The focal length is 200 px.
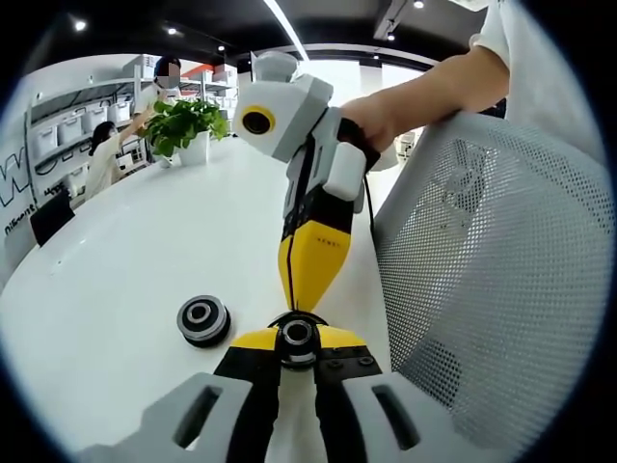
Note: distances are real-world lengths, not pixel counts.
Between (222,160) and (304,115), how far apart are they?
669 millimetres

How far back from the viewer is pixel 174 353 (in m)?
0.116

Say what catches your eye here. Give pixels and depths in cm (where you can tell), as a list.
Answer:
- wheel (295, 336): 12.2 cm
- grey mesh chair (481, 269)

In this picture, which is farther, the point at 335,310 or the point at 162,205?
the point at 162,205

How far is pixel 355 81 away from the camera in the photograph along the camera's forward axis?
4.276m

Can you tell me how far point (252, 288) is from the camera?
0.179 metres

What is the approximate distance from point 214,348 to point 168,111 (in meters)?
0.864

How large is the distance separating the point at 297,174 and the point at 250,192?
248 mm

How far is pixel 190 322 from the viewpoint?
0.123 m

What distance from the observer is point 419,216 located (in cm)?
19.1

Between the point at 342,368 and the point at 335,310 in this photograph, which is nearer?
the point at 342,368

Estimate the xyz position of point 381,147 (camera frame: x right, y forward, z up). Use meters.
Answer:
(0.077, 0.180, 0.087)

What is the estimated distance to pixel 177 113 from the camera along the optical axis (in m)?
0.559

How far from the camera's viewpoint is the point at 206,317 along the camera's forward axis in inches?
4.99

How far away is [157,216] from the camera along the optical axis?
31.9cm

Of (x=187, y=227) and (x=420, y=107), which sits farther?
(x=187, y=227)

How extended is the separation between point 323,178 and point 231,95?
5.120 meters

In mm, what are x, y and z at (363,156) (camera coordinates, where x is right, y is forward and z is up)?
(35, 112, 46)
